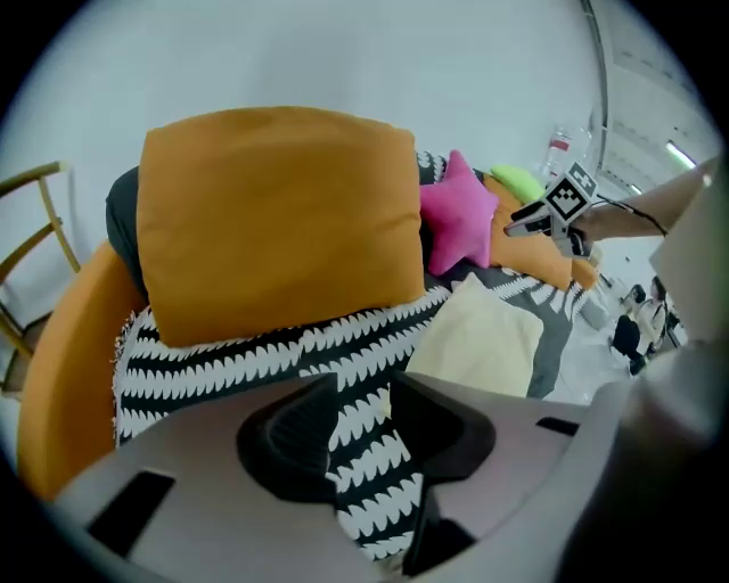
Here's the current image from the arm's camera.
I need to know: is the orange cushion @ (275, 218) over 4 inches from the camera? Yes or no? yes
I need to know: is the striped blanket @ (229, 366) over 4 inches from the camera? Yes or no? yes
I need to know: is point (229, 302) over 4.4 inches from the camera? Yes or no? yes
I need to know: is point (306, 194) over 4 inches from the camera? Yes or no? yes
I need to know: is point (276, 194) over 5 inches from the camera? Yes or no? yes
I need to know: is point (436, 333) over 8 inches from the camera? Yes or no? yes
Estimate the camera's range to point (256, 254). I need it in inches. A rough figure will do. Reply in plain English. About 8 inches.
